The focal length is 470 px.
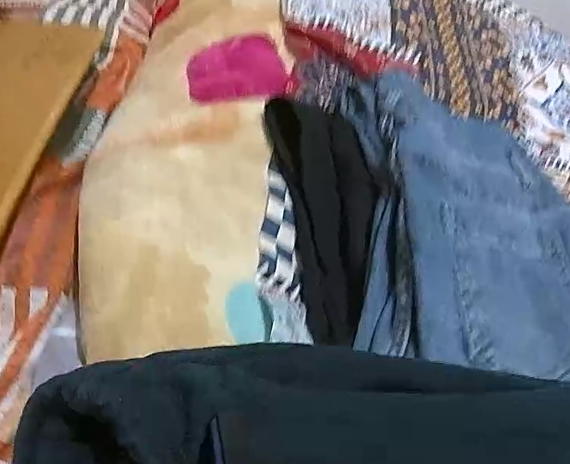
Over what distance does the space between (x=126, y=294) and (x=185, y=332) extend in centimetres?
3.7

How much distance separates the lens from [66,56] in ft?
1.38

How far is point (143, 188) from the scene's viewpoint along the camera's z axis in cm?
29.5

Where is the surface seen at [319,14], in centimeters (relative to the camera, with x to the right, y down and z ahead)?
(4.6, -22.8, 45.9)

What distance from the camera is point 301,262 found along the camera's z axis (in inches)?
12.54

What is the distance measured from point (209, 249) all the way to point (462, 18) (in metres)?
0.50

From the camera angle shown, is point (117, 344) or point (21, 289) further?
point (21, 289)

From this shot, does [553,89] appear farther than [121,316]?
Yes

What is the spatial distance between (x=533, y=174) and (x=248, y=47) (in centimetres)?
28.2

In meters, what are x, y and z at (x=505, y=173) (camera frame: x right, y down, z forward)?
(0.193, -0.056, 0.378)

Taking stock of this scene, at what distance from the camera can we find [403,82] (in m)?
0.38

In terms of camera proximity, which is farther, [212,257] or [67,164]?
[67,164]

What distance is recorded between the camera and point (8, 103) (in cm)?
35.6

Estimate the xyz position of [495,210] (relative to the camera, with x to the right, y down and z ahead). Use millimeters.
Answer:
(166, -22, 343)

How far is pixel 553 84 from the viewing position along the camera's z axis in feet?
1.85

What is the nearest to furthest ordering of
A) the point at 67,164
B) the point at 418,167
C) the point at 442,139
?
the point at 418,167 < the point at 442,139 < the point at 67,164

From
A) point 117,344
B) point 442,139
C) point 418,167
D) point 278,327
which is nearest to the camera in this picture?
point 117,344

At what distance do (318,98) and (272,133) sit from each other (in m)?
0.07

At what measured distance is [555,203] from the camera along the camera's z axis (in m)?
0.36

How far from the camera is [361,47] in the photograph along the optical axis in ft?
1.50

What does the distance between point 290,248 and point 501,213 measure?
0.560 feet

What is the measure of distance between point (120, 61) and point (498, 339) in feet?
1.72

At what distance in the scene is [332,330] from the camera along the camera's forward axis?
0.28 m
